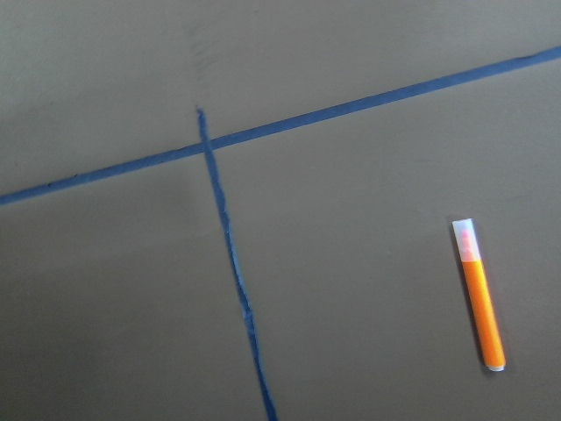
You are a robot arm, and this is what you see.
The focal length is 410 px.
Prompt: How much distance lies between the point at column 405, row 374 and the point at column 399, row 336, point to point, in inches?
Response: 1.4 in

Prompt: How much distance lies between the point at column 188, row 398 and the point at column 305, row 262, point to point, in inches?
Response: 6.8 in

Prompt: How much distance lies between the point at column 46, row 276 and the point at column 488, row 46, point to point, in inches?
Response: 18.5 in

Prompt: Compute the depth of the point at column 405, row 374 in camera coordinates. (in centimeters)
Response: 36.8 cm

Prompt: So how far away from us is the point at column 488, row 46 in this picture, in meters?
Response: 0.361 m

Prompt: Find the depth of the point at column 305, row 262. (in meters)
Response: 0.378 m

